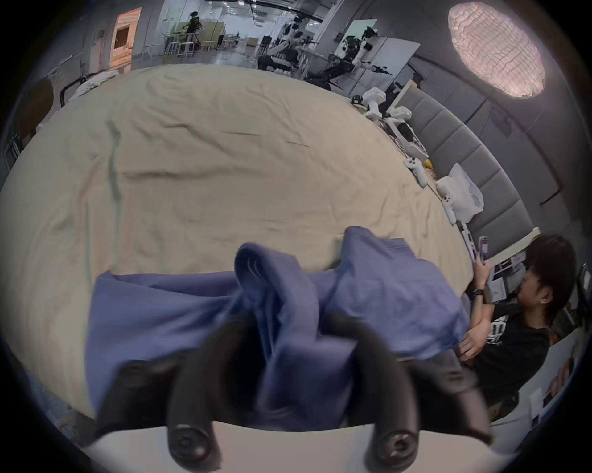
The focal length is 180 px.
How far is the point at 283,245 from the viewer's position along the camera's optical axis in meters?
0.176

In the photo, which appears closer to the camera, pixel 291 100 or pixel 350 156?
pixel 350 156

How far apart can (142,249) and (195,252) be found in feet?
0.174

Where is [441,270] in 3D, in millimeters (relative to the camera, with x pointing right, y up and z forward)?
(315, -73, 290)

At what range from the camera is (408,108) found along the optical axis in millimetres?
773

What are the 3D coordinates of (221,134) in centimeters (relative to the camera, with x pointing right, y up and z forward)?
(-11.5, 15.9, 22.5)

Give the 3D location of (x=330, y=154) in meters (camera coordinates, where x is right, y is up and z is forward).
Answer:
(0.066, 0.160, 0.311)

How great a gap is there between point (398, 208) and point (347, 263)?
0.737 feet

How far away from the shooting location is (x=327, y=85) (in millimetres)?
1801

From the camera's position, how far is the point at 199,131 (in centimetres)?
21.2

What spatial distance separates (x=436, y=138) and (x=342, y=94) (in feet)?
6.624

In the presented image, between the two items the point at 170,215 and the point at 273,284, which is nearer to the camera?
the point at 273,284

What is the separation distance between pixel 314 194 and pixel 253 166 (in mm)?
91

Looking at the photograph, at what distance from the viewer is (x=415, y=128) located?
2.514 ft

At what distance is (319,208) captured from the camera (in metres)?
0.223

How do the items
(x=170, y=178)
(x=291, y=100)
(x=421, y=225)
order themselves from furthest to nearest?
(x=291, y=100) > (x=421, y=225) > (x=170, y=178)

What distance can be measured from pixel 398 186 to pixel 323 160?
23.1 centimetres

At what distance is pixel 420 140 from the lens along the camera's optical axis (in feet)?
2.495

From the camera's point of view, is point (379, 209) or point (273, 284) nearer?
point (273, 284)

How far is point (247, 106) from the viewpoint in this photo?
0.998 ft

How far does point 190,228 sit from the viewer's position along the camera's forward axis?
0.476 feet

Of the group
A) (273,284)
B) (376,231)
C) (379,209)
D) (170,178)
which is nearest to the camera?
(273,284)

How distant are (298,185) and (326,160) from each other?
10.7 cm
